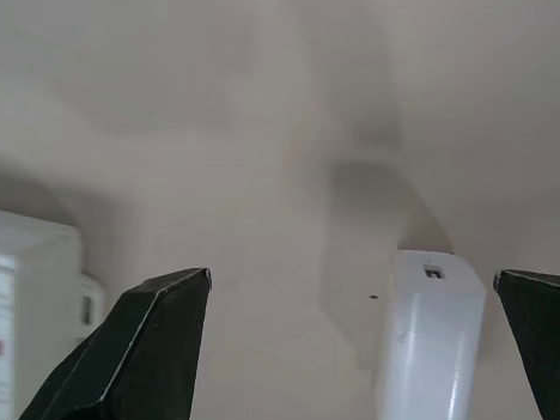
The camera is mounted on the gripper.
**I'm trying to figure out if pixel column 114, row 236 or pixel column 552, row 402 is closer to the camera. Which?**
Pixel column 552, row 402

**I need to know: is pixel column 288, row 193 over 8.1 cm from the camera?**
Yes

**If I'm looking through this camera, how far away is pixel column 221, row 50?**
About 15.2 cm

